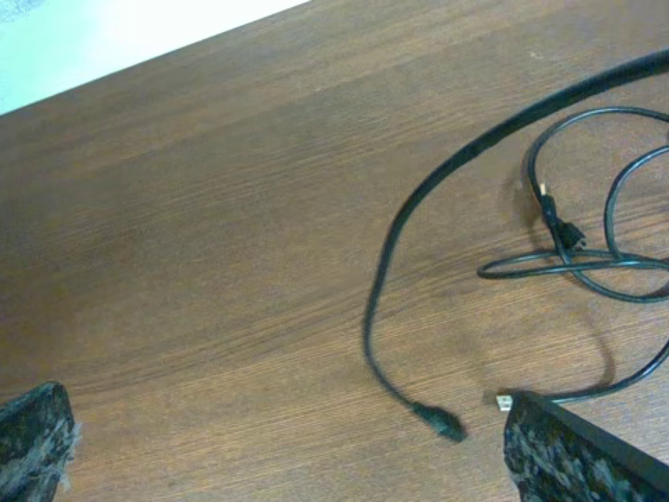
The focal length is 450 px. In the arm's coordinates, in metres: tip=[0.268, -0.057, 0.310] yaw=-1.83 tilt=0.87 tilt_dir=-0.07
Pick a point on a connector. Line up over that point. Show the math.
Connector: at (434, 416)
Going straight down, the gripper lands at: (375, 431)
Gap right in the image: about 0.050 m
Gap up in the image: about 0.012 m
Image right, in the arm's axes = (cos(yaw), sin(yaw)) = (cos(-1.83), sin(-1.83)) = (-0.256, -0.967)
Image up, in the arm's axes = (-sin(yaw), cos(yaw)) = (0.967, -0.256)
Move = gap right * image right + gap up * image up = 0.050 * (-0.256, -0.967) + 0.012 * (0.967, -0.256) = (-0.001, -0.051) m
Target = tip + move = (0.268, -0.057) + (-0.001, -0.051) = (0.267, -0.108) m
Length of the move = sqrt((-0.001)^2 + (-0.051)^2) = 0.051 m
Lined up before the move (within 0.02 m)? 0.051 >= 0.02, so no
